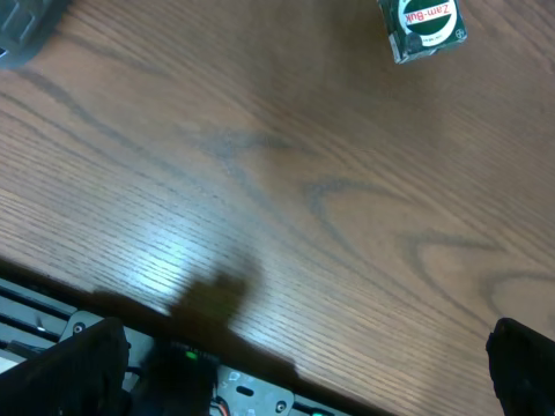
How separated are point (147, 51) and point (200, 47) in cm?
4.5

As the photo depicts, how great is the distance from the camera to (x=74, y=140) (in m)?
0.328

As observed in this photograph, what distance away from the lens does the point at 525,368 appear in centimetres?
7.7

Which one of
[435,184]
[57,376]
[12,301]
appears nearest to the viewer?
[57,376]

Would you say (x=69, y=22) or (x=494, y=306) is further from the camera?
(x=494, y=306)

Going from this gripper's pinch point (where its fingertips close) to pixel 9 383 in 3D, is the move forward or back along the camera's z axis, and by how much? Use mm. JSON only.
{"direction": "back", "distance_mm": 29}

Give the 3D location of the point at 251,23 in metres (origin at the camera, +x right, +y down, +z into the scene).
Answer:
(-0.022, -0.162, 0.332)

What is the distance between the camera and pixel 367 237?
0.356 meters

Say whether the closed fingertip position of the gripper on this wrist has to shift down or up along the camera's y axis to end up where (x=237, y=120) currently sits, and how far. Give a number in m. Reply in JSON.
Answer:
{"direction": "up", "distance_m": 0.111}

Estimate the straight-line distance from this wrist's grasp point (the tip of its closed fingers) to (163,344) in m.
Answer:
0.264

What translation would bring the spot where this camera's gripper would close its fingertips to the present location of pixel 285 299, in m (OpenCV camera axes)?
(0.002, 0.053, 0.259)

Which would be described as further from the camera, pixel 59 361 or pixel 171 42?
pixel 171 42

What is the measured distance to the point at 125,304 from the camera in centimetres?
34.3

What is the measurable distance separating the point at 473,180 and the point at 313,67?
0.629 ft

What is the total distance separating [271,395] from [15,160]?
0.295 meters

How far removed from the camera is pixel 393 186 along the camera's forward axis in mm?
354

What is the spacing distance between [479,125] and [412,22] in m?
0.122

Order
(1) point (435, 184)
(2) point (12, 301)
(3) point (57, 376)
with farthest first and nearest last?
(1) point (435, 184), (2) point (12, 301), (3) point (57, 376)

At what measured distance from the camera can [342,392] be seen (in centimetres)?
36.7

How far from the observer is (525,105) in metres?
0.358

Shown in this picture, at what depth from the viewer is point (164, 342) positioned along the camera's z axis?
0.324 m

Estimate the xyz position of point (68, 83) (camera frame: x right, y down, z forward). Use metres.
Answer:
(-0.173, -0.104, 0.324)

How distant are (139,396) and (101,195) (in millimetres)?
168

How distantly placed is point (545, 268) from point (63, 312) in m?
0.462

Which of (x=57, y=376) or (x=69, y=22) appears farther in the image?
(x=69, y=22)

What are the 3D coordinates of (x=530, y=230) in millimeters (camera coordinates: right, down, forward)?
(262, 23, 370)

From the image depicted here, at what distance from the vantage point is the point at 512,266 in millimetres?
371
